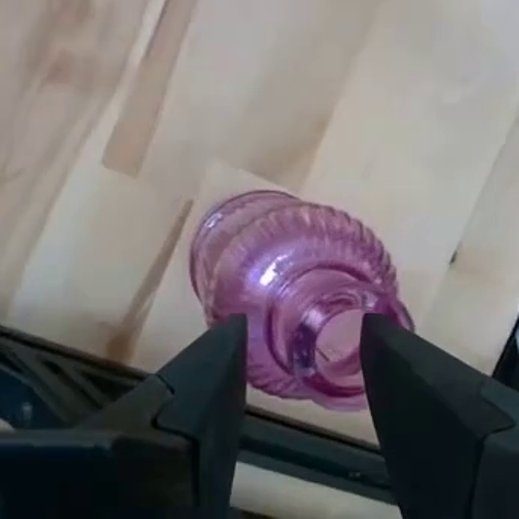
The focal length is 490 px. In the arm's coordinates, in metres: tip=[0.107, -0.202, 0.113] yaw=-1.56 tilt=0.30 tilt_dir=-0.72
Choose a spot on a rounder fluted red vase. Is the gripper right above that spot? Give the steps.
Rounder fluted red vase: at (291, 268)
Where the gripper would land: (300, 325)
Offset right in the picture ≈ 0.002 m
Offset up in the picture ≈ 0.011 m
Picture right, in the arm's axes = (cos(yaw), sin(yaw)) = (cos(-1.56), sin(-1.56)) = (0.011, -1.000)
Picture up, in the arm's axes = (-sin(yaw), cos(yaw)) = (1.000, 0.011)
Move = offset right × picture right + offset up × picture up = 0.002 × (0.011, -1.000) + 0.011 × (1.000, 0.011) = (0.011, -0.002) m
New position = tip + move = (0.107, -0.202) + (0.011, -0.002) = (0.118, -0.204) m
Distance to move = √(0.011² + (-0.002)²) = 0.011 m
Lined up (within 0.02 m)? 0.011 < 0.02, so yes
